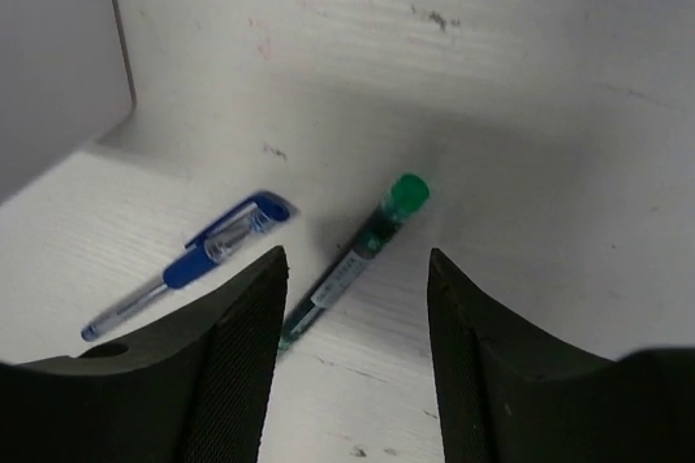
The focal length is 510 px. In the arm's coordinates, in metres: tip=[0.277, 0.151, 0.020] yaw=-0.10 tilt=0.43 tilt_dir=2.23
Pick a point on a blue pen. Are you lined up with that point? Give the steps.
Blue pen: pixel (263, 210)
Going straight down, the gripper lands at: (359, 255)
Gap right in the picture ≈ -0.032 m
Gap up in the picture ≈ 0.008 m
Picture right, in the arm's axes = (cos(yaw), sin(yaw)) = (cos(-0.10), sin(-0.10)) = (0.995, -0.100)
Picture up, in the arm's axes = (-sin(yaw), cos(yaw)) = (0.100, 0.995)
Move = gap right × picture right + gap up × picture up = -0.032 × (0.995, -0.100) + 0.008 × (0.100, 0.995) = (-0.031, 0.011) m
Goal = tip + move = (0.277, 0.151) + (-0.031, 0.011) = (0.246, 0.162) m
Distance to move = √((-0.031)² + 0.011²) = 0.033 m
Lined up (within 0.02 m)? 0.033 ≥ 0.02, so no
